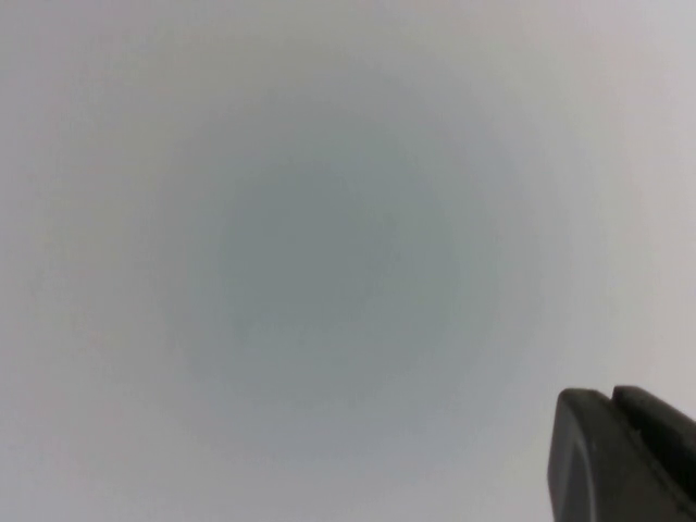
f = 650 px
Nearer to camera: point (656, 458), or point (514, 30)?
point (656, 458)
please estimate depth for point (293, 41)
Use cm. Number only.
36.8
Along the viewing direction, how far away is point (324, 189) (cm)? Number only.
37.7
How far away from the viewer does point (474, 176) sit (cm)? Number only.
37.5
